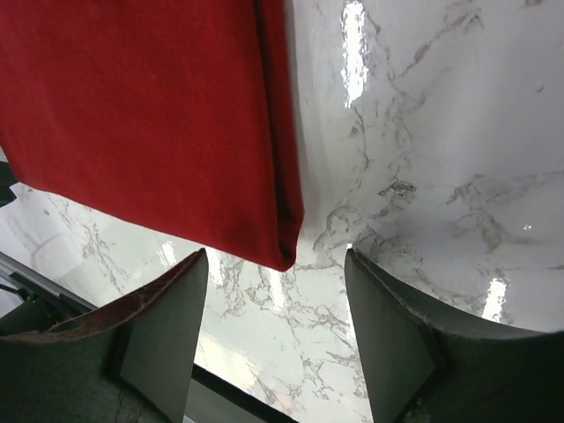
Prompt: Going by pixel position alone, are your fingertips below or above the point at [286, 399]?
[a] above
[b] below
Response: a

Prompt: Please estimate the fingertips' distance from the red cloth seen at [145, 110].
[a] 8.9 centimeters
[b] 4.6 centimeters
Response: a

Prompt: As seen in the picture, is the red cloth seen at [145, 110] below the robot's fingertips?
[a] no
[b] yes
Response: a

